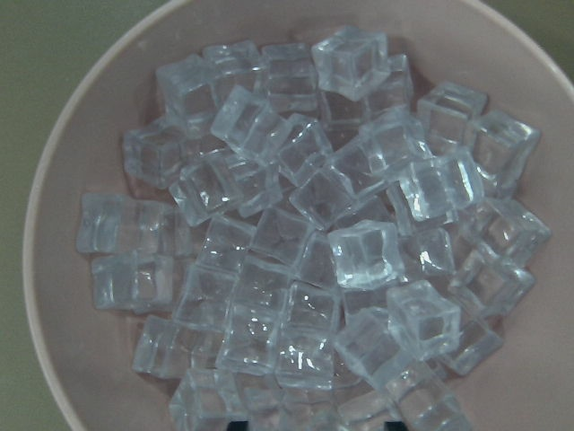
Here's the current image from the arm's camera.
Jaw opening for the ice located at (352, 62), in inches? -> 1.1 in
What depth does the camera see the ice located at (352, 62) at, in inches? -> 6.8 in
